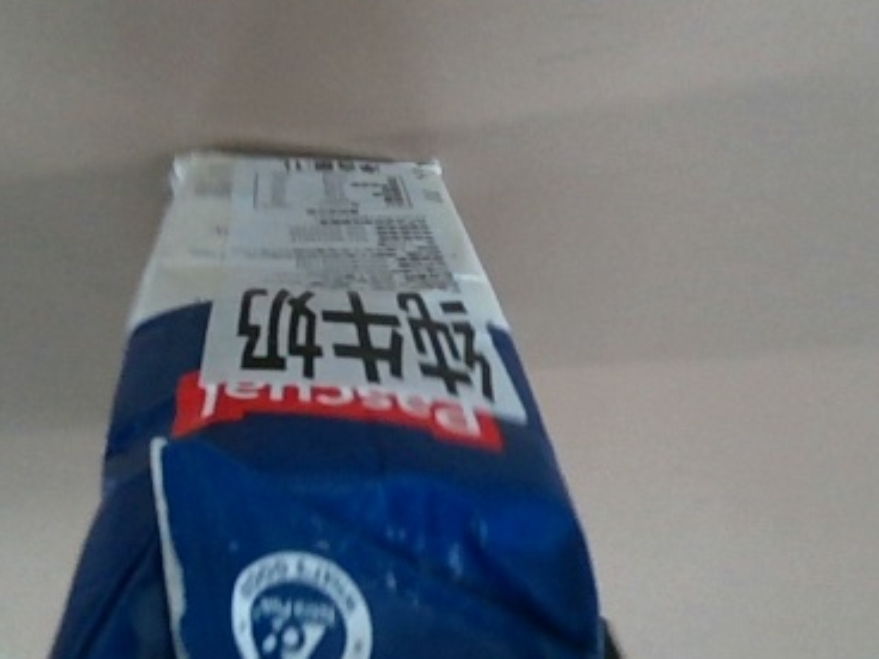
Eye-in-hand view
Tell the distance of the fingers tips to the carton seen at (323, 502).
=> Estimated at 5.0 centimeters.
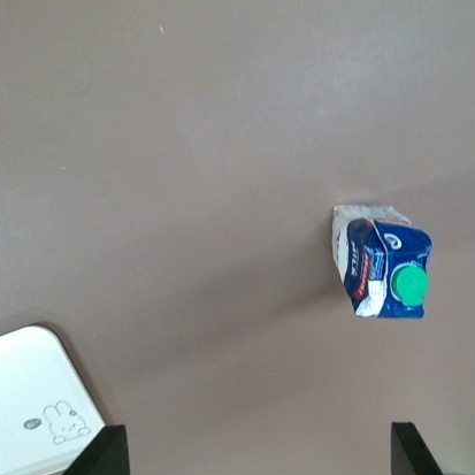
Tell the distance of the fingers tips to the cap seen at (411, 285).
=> Estimated at 25.2 centimeters.
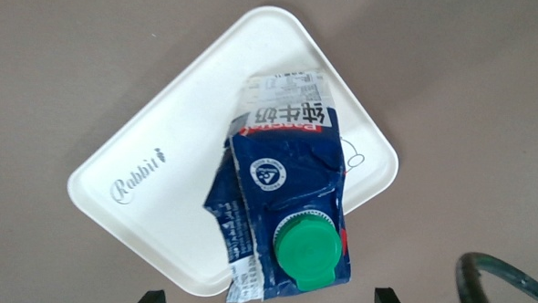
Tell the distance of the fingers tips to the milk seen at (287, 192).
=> Estimated at 4.8 centimeters.
